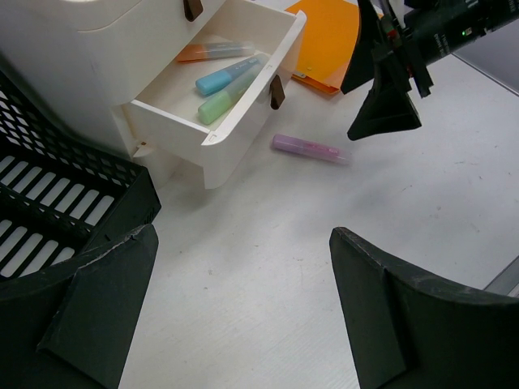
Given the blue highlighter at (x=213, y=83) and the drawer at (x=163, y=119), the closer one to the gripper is the drawer.
